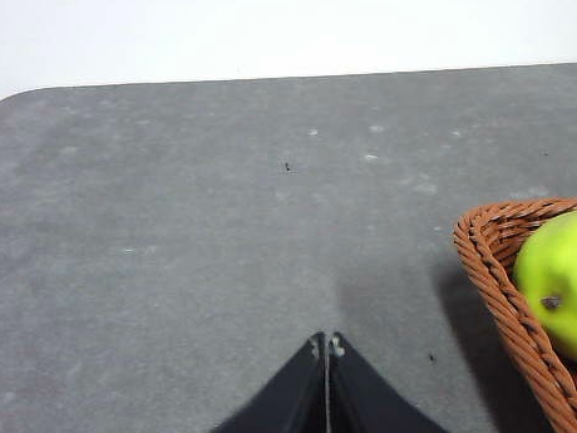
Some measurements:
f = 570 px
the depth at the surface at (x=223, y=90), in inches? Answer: It's 28.9 in away.
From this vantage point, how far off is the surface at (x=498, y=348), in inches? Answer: Somewhere near 11.8 in.
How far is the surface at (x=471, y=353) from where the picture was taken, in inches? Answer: Around 11.8 in.
